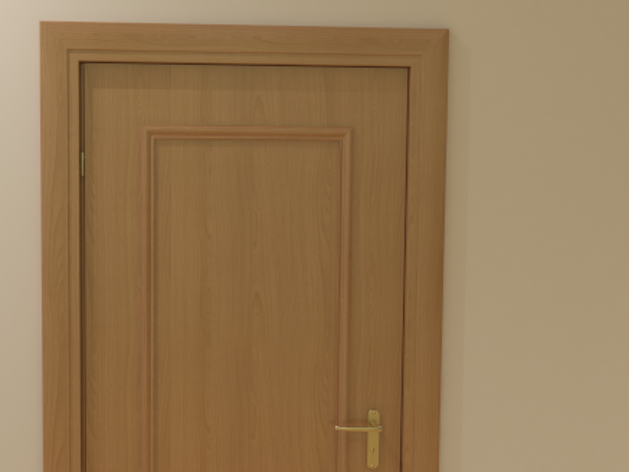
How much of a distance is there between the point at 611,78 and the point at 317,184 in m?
0.82

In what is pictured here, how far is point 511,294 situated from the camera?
338 centimetres

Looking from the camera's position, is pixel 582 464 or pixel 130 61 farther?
pixel 582 464

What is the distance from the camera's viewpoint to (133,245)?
3227 millimetres

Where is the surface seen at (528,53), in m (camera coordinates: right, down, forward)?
(0.55, -0.47, 3.35)

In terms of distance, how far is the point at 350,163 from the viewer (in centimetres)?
329

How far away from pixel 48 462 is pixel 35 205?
25.8 inches

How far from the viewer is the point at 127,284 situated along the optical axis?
10.6 ft

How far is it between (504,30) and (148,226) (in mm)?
1041

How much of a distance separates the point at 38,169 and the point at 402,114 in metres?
0.94

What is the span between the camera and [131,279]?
3.23 meters

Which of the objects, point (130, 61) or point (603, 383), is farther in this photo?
point (603, 383)

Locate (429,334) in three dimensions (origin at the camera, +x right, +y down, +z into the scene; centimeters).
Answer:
(30, 26, 333)

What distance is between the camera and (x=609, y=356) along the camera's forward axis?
11.2ft

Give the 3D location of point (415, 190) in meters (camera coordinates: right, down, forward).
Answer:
(0.26, -0.12, 3.31)

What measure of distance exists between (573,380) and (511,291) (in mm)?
296

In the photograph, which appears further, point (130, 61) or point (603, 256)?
point (603, 256)

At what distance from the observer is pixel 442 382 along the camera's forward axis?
3359mm

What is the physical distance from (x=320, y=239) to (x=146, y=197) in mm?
460

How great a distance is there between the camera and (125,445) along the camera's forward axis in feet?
10.7

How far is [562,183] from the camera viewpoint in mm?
3379
